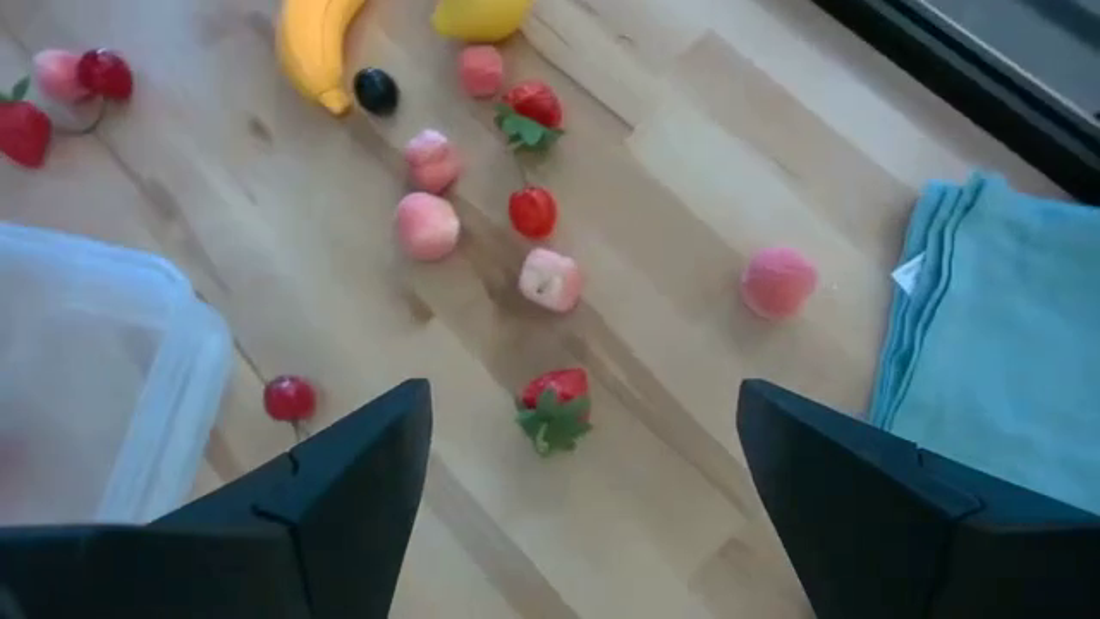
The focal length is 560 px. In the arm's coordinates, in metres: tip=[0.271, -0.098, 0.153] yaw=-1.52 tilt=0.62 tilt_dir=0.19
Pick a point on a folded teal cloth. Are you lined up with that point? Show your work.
Folded teal cloth: pixel (1008, 327)
Where the gripper would land if lowered straight down: (605, 432)
Error right in the image ≈ 0.186 m
Error up in the image ≈ 0.047 m
Image right, in the arm's axes = (cos(yaw), sin(yaw)) = (cos(-1.52), sin(-1.52)) = (0.051, -0.999)
Image up, in the arm's axes = (-sin(yaw), cos(yaw)) = (0.999, 0.051)
Move = error right · image right + error up · image up = 0.186 · (0.051, -0.999) + 0.047 · (0.999, 0.051) = (0.056, -0.183) m
New position = tip + move = (0.271, -0.098) + (0.056, -0.183) = (0.327, -0.281) m
Distance to move = √(0.056² + (-0.183)²) = 0.191 m
Lined up (within 0.02 m)? 0.191 ≥ 0.02, so no
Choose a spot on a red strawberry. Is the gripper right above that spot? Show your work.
Red strawberry: pixel (554, 408)
Where the gripper would land if lowered straight down: (605, 432)
Error right in the image ≈ -0.022 m
Error up in the image ≈ 0.009 m
Image right, in the arm's axes = (cos(yaw), sin(yaw)) = (cos(-1.52), sin(-1.52)) = (0.051, -0.999)
Image up, in the arm's axes = (-sin(yaw), cos(yaw)) = (0.999, 0.051)
Move = error right · image right + error up · image up = -0.022 · (0.051, -0.999) + 0.009 · (0.999, 0.051) = (0.008, 0.022) m
New position = tip + move = (0.271, -0.098) + (0.008, 0.022) = (0.279, -0.076) m
Distance to move = √(0.008² + 0.022²) = 0.023 m
Lined up (within 0.02 m)? 0.023 ≥ 0.02, so no
